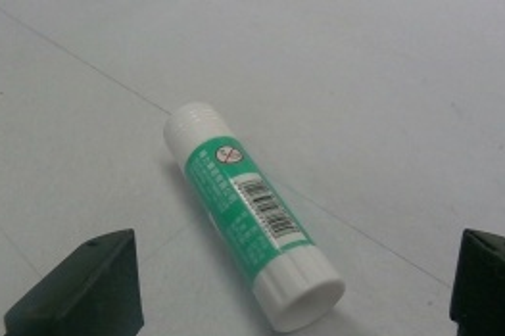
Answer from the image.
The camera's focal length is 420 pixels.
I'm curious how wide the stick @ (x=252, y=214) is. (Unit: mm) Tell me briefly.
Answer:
The width of the stick @ (x=252, y=214) is 23 mm.
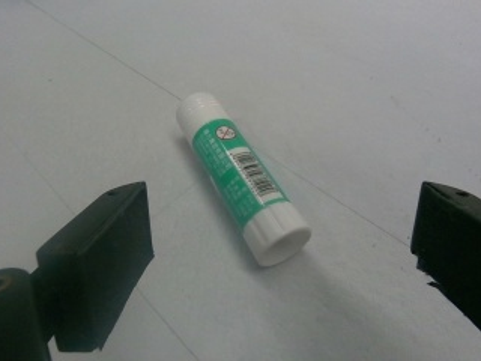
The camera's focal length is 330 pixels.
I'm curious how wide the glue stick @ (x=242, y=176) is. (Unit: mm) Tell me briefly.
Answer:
The width of the glue stick @ (x=242, y=176) is 24 mm.
